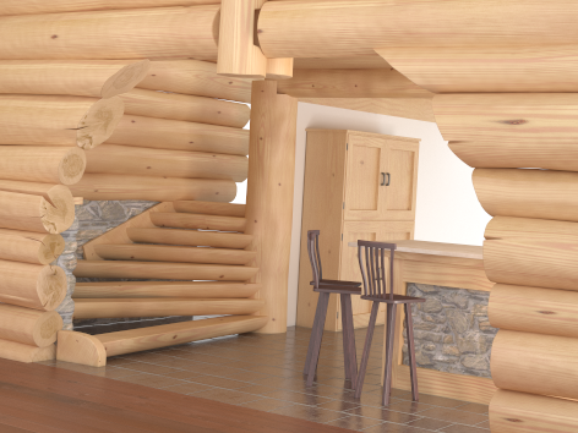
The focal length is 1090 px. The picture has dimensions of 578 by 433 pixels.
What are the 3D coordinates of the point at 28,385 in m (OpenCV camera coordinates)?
(-2.11, 1.37, 8.85)

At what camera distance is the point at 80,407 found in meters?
8.16

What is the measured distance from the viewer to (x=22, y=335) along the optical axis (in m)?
9.93

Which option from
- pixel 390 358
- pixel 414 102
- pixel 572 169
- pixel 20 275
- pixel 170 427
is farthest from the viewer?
pixel 414 102

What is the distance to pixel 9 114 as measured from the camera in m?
10.2

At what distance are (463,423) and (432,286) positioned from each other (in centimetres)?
148

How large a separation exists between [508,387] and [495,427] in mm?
284

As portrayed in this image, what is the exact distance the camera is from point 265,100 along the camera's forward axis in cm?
1245

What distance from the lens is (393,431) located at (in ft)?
26.2

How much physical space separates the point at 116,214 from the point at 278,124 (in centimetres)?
213

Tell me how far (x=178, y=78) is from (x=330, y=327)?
11.4 ft

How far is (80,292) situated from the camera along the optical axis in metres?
11.2

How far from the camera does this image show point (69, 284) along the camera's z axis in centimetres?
1023

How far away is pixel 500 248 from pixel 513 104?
96 centimetres

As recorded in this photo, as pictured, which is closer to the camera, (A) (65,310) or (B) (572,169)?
(B) (572,169)

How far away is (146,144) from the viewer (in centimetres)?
1275

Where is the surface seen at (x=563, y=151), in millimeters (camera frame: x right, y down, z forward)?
(1767, -422, 6962)

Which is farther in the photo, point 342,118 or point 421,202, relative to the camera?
point 421,202

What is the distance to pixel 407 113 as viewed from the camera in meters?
15.2

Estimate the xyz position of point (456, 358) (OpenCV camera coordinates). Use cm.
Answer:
(143, 122, 935)

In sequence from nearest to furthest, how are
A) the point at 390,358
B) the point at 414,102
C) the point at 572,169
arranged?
the point at 572,169 < the point at 390,358 < the point at 414,102

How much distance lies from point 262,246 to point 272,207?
464 mm

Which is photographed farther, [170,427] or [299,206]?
[299,206]
